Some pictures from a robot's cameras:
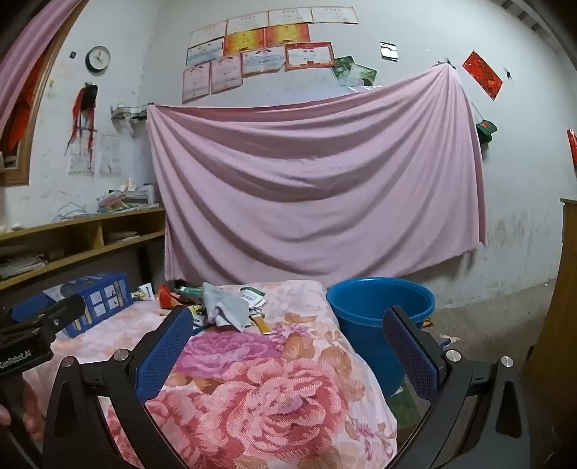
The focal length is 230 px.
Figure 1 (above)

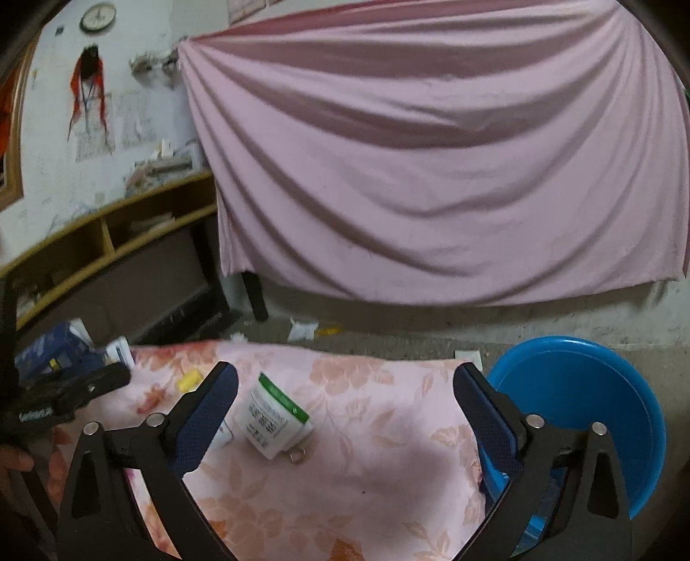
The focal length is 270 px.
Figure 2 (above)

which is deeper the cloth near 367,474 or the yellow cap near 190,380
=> the yellow cap
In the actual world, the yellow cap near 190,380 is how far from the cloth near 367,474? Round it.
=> about 20 cm
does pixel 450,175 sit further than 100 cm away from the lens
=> no
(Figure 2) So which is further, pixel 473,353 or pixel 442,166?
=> pixel 473,353
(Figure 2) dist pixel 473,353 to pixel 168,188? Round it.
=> about 117 cm
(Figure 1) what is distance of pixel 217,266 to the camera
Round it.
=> about 109 cm
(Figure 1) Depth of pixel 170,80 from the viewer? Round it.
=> about 111 cm
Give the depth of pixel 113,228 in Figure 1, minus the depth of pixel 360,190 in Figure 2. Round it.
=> 18 cm
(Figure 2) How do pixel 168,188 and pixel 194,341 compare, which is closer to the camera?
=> pixel 168,188
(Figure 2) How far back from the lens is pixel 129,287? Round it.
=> about 86 cm
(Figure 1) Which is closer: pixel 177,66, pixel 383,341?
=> pixel 383,341
